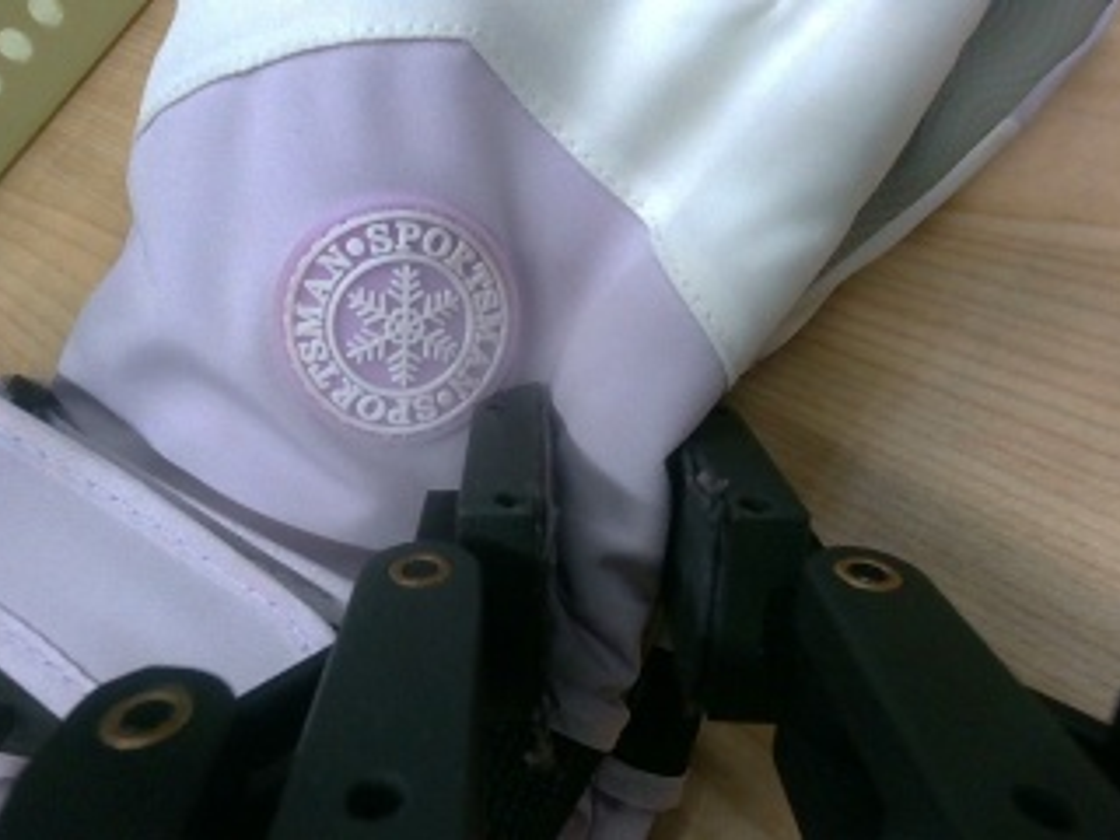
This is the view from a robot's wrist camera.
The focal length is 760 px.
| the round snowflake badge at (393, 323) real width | 2.6 centimeters. |
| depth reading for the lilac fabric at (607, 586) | 9.3 centimeters. |
